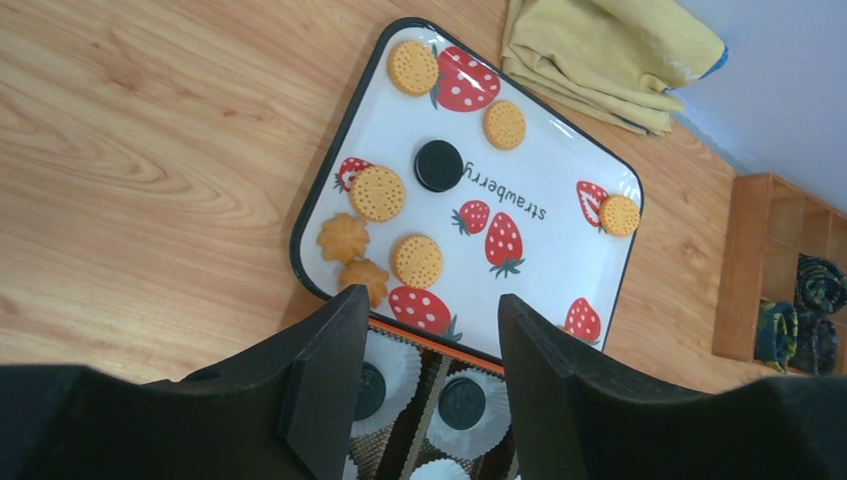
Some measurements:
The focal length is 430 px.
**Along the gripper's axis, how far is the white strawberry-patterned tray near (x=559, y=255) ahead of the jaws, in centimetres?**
21.3

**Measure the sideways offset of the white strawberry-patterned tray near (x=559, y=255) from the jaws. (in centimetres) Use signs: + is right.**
+13.7

